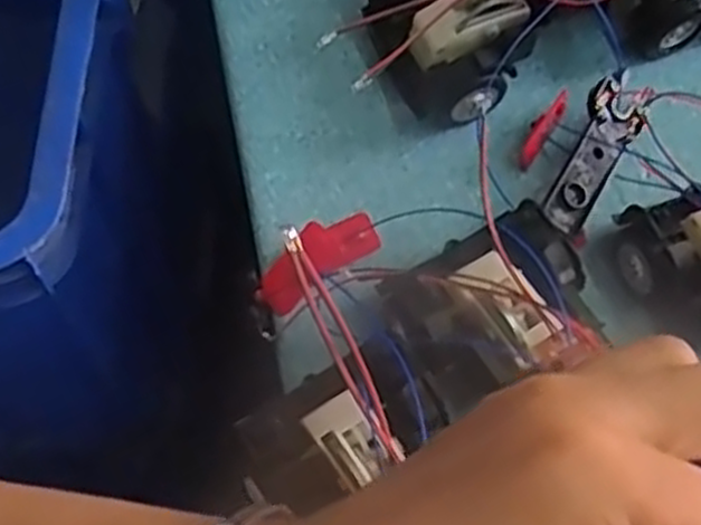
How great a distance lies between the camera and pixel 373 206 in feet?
1.242

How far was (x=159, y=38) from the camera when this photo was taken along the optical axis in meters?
0.606

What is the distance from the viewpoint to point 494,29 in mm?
380

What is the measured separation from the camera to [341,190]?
0.380m

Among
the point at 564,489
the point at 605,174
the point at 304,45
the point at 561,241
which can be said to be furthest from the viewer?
the point at 304,45

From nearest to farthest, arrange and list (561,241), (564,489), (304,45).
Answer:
(564,489)
(561,241)
(304,45)

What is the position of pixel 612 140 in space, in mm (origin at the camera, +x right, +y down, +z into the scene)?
(113, -53, 377)

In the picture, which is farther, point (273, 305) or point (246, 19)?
point (246, 19)

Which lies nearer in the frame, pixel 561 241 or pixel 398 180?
pixel 561 241

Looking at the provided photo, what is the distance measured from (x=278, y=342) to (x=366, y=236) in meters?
0.057

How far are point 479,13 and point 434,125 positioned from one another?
52 mm

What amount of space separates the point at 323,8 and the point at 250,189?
0.357ft

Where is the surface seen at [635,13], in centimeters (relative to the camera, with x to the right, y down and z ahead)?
(13.2, -11.6, 40.4)

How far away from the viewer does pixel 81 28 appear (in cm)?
42.4

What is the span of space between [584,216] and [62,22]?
10.63 inches

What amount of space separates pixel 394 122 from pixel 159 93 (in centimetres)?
30.2

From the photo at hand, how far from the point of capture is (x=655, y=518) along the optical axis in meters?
0.159

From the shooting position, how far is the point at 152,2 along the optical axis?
584 millimetres

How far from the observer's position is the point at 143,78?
621 mm

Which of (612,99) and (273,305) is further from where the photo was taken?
(612,99)

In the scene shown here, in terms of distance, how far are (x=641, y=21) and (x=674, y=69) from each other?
3.0 cm

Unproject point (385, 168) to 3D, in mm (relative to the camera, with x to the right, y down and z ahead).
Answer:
(16, -42, 386)

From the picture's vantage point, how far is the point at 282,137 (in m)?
0.388
